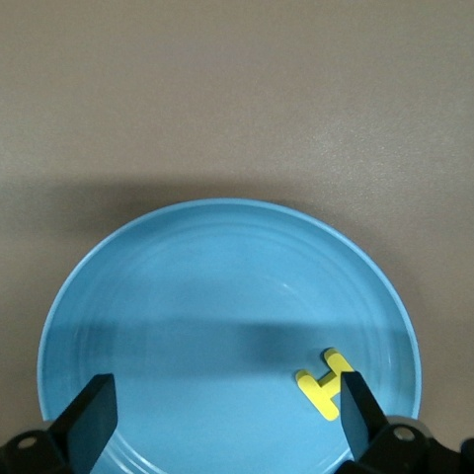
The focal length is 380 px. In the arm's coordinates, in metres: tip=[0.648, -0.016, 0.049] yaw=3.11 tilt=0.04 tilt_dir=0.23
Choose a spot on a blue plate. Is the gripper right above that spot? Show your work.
Blue plate: at (213, 298)
Where the gripper would land: (236, 334)
Offset right in the image ≈ -0.013 m
Offset up in the image ≈ 0.021 m
Image right, in the arm's axes = (cos(yaw), sin(yaw)) = (cos(3.11), sin(3.11)) = (-1.000, 0.032)
Image up, in the arm's axes = (-sin(yaw), cos(yaw)) = (-0.032, -1.000)
Move = offset right × image right + offset up × image up = -0.013 × (-1.000, 0.032) + 0.021 × (-0.032, -1.000) = (0.012, -0.021) m
New position = tip + move = (0.648, -0.016) + (0.012, -0.021) = (0.660, -0.037) m
Length of the move = √(0.012² + (-0.021)²) = 0.024 m
Lined up (within 0.02 m)? 0.024 ≥ 0.02, so no
